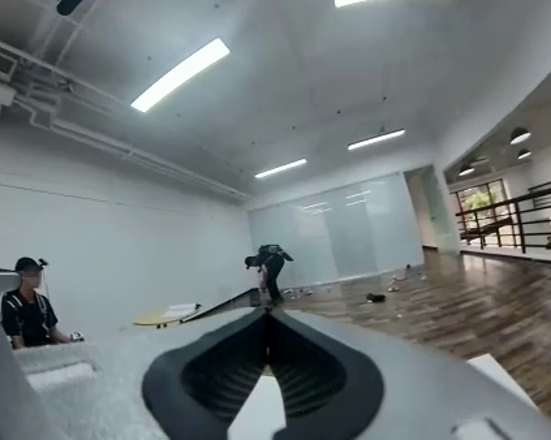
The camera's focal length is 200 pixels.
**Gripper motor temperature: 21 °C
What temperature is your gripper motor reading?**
My gripper motor is reading 21 °C.

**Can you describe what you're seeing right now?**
I see a large white-walled room with long ceiling lights, one person bending over in the middle, another person in a cap at the left, and my dark gripper in the foreground.

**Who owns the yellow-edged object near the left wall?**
I can't tell who owns it from what I can see.

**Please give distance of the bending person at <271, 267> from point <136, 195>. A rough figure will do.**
around 2.6 meters

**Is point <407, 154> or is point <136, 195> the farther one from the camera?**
point <407, 154>

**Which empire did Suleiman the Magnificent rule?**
Suleiman the Magnificent ruled the Ottoman Empire.

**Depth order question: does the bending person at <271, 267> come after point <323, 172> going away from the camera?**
no

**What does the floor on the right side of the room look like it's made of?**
It looks like it's made of wood planks.

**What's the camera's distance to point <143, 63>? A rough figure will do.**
around 1.6 meters

